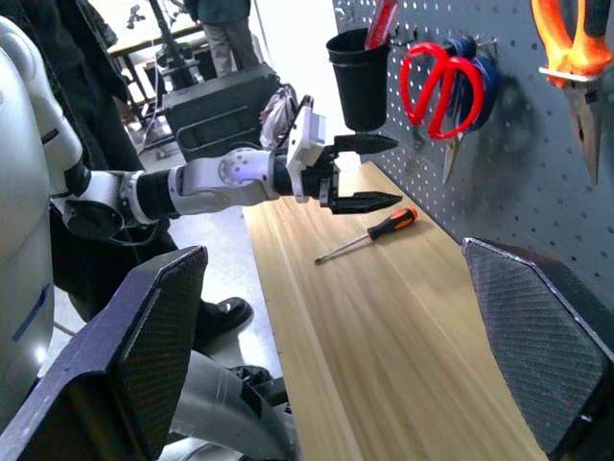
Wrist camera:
> between point column 552, row 33 and point column 462, row 128 which is further from camera
Point column 462, row 128
> between point column 455, row 67 and point column 490, row 263 which is further from camera
Point column 455, row 67
> between point column 491, row 70 and point column 314, row 220 which is further from camera
Point column 314, row 220
> Let me know the depth of point column 450, row 252.
~0.533m
> Measure point column 491, row 70 to point column 490, row 263, straight line.
~0.309m
> Checking: how far is point column 314, row 220 from point column 462, row 128?
~0.345m
